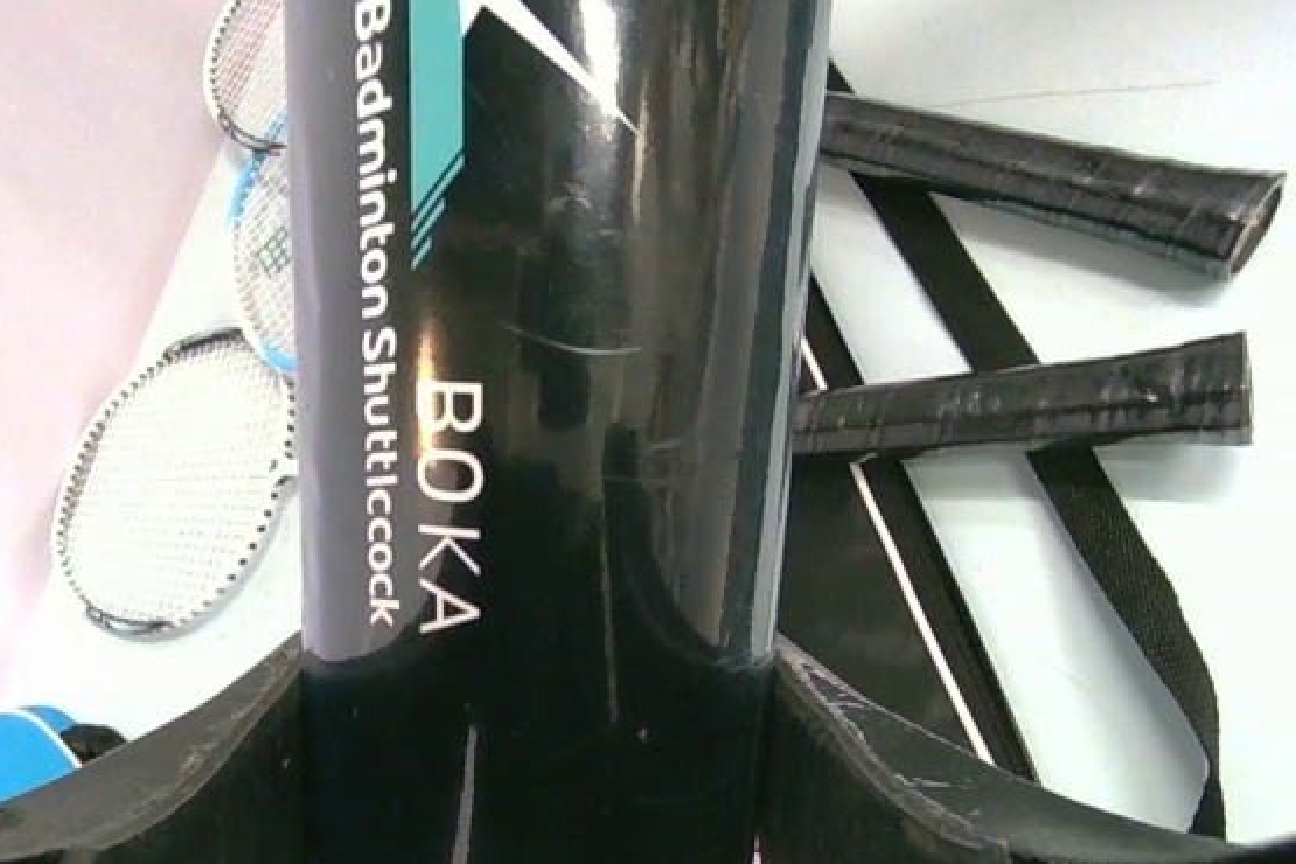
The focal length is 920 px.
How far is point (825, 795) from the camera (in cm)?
10.3
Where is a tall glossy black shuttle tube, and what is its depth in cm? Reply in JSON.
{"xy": [552, 183], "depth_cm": 8.6}
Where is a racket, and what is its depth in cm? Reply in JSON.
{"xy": [178, 482], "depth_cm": 55.7}
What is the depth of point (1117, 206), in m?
0.285
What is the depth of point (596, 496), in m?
0.093
